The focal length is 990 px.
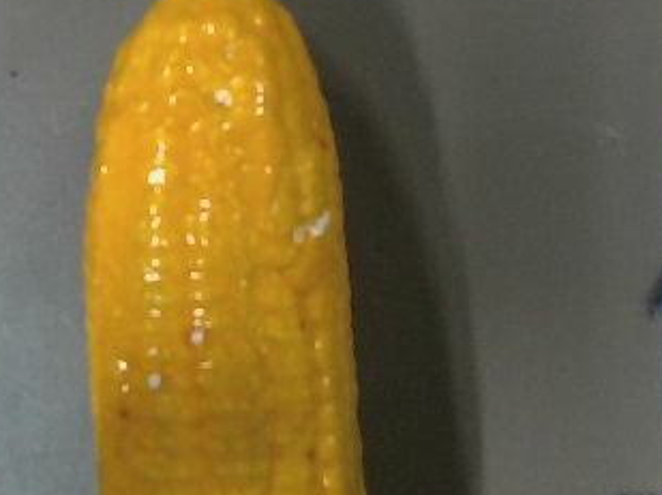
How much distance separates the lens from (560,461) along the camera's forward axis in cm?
18.0

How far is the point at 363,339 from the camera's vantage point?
0.18 metres

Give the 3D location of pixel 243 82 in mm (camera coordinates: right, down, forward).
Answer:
(-12, -23, 139)

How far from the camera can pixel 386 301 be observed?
0.576ft

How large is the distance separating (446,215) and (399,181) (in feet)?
0.03

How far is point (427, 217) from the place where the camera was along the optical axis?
0.17 metres

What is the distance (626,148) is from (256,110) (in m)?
0.07

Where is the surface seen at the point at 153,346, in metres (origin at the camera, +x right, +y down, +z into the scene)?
(-0.026, 0.014, 0.142)

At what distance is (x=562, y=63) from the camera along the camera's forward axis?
168mm

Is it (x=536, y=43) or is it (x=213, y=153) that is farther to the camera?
(x=536, y=43)

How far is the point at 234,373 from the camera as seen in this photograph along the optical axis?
0.14 meters

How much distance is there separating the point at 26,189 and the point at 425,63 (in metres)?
0.07

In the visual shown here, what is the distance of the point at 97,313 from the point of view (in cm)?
14.7

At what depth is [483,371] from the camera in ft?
0.58

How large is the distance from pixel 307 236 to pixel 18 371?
0.231ft

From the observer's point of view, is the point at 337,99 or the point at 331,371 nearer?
the point at 331,371

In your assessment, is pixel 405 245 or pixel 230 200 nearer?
pixel 230 200

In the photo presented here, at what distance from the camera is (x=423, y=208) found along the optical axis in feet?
0.57

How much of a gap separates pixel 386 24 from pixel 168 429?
0.08m

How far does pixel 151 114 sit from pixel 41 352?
0.06 metres

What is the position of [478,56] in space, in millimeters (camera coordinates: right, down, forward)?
(25, -32, 168)
